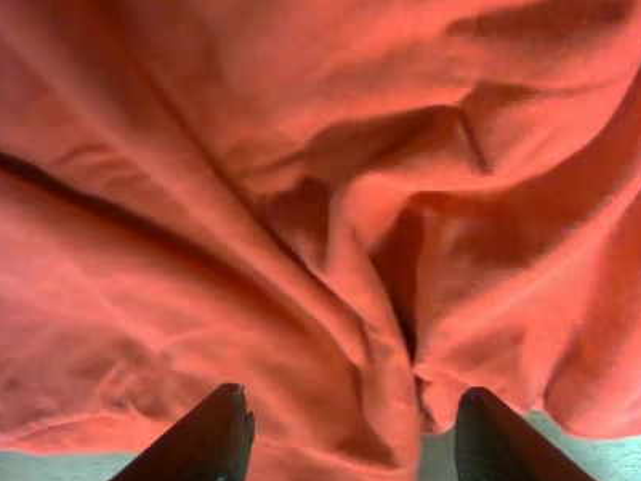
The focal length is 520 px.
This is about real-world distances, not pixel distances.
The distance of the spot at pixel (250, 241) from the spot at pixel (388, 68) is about 71 mm.
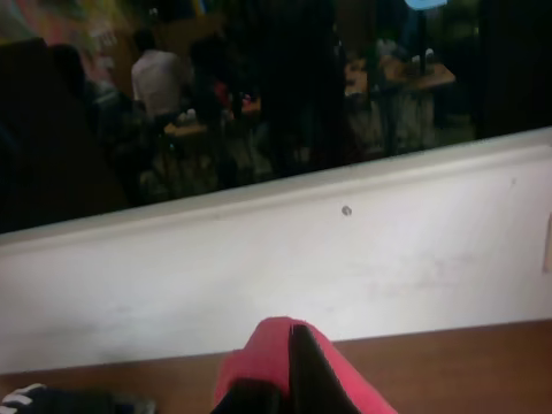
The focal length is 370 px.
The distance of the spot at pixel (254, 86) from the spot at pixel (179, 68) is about 129 mm.
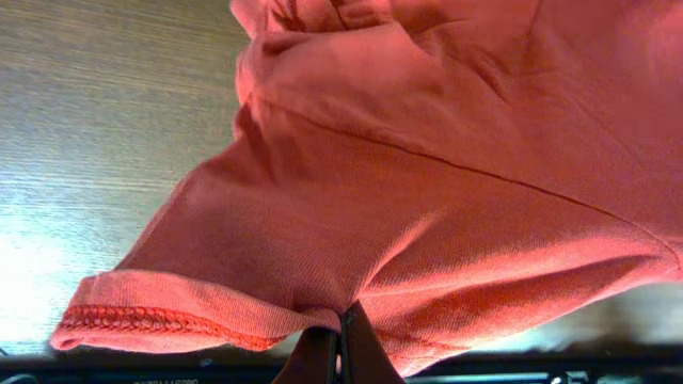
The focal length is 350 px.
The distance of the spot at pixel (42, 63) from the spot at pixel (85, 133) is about 46 mm.
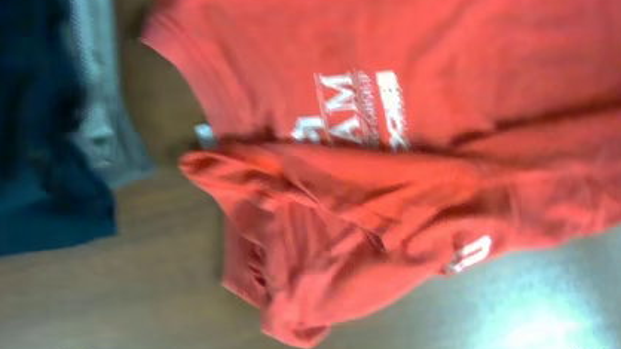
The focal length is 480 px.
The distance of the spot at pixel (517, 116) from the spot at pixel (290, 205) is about 203 mm.
